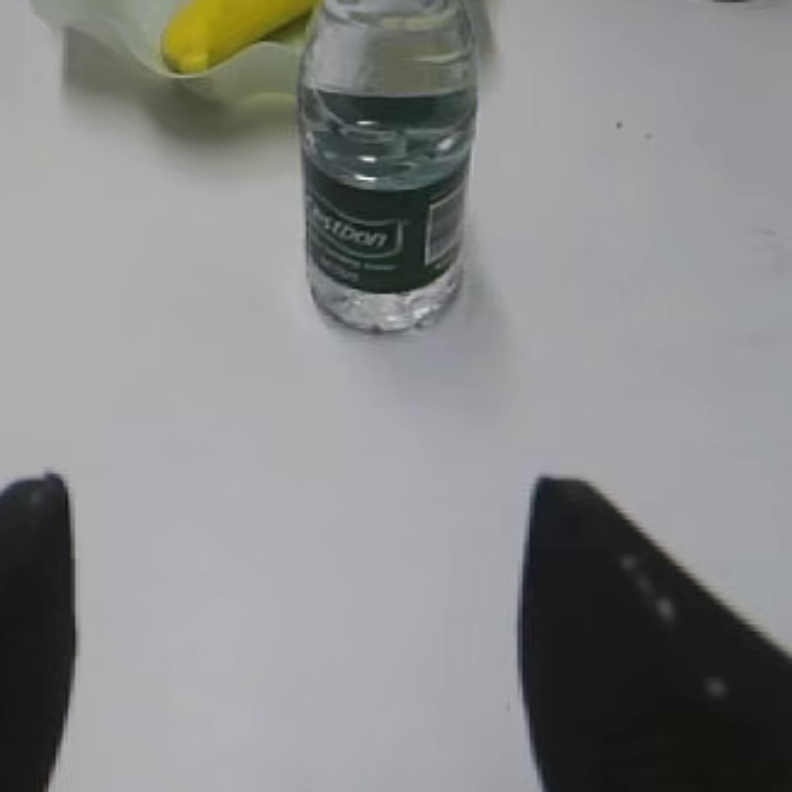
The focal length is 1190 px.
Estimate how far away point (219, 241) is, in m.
0.477
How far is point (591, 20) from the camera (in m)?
0.564
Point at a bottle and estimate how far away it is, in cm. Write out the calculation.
Pixel: (389, 69)
Edge pixels: (300, 95), (474, 95)
Apparent size = 474 − 300 = 174 px
Physical size ≈ 5.4 cm
Distance from the camera = focal length × physical size ÷ apparent size = 1190 × 5.4 ÷ 174 = 36.9 cm
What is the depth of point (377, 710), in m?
0.346
